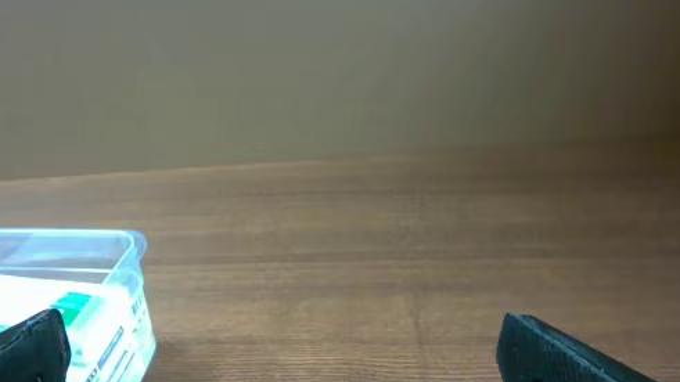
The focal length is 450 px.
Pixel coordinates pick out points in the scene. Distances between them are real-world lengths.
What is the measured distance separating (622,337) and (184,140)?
52.9 centimetres

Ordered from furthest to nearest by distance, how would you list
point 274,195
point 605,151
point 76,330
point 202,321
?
point 605,151 > point 274,195 > point 202,321 > point 76,330

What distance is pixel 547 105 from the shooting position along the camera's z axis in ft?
2.04

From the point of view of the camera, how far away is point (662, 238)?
0.45 meters

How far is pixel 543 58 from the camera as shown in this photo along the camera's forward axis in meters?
0.59

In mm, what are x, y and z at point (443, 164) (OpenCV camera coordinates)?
(135, -36, 609)

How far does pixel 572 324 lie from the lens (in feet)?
1.17

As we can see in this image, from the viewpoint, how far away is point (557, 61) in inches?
23.30

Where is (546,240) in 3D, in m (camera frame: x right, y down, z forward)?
(0.196, 0.046, 0.453)

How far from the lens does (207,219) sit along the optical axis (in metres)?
0.51

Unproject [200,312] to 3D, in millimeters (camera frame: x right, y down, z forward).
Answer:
(-118, 102, 373)

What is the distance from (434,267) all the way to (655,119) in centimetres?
43.5

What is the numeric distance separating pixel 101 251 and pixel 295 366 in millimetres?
158

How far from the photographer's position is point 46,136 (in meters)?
0.60

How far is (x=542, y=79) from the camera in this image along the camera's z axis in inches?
23.73

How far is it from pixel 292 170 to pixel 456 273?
10.90 inches

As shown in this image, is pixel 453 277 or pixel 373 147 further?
pixel 373 147

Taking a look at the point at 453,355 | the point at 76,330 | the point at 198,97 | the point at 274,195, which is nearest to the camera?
the point at 76,330

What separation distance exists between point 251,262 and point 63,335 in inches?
13.63

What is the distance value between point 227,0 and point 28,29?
0.27 metres

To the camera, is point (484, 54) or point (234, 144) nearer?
point (484, 54)

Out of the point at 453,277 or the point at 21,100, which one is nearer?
the point at 453,277

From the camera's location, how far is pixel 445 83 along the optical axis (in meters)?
0.60
